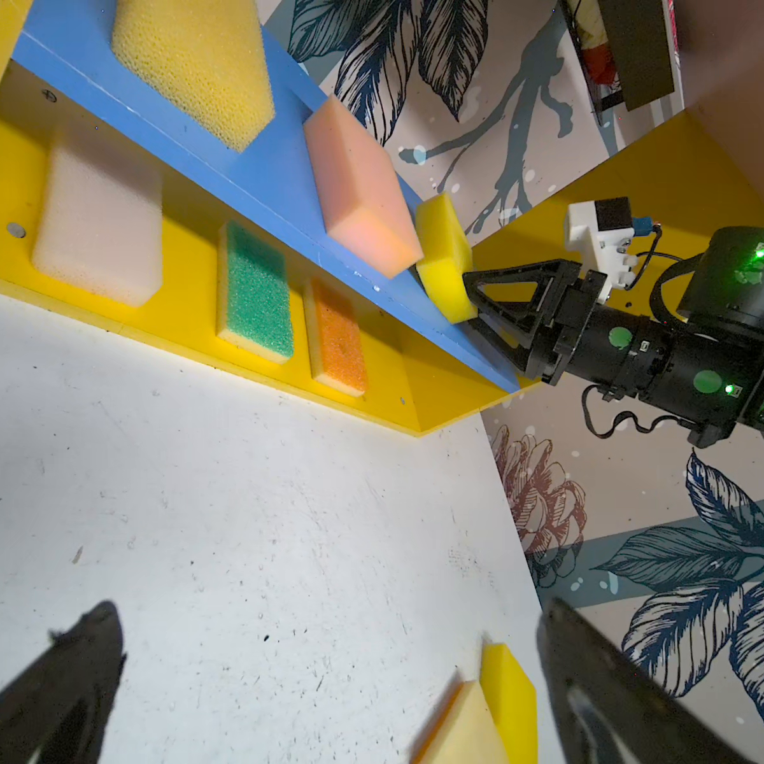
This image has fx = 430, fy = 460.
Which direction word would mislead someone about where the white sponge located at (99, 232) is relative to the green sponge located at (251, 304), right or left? right
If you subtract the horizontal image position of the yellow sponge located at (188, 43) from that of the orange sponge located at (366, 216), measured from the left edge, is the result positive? yes
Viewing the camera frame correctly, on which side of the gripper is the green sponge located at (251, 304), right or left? left
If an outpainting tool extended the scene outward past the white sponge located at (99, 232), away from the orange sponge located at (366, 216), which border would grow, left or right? left
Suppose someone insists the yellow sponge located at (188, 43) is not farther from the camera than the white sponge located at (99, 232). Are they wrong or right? right
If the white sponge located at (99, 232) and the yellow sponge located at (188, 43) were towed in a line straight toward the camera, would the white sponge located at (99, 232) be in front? no
